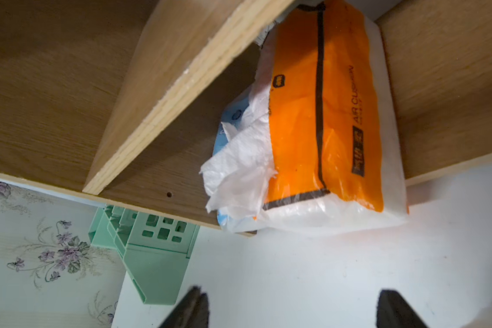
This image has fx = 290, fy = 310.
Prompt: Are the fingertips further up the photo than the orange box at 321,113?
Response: No.

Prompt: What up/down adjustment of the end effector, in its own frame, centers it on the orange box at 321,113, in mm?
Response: Go 28 mm up.

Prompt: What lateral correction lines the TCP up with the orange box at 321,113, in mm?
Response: That's 19 mm to the right.

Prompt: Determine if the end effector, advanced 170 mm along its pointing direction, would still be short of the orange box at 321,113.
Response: No

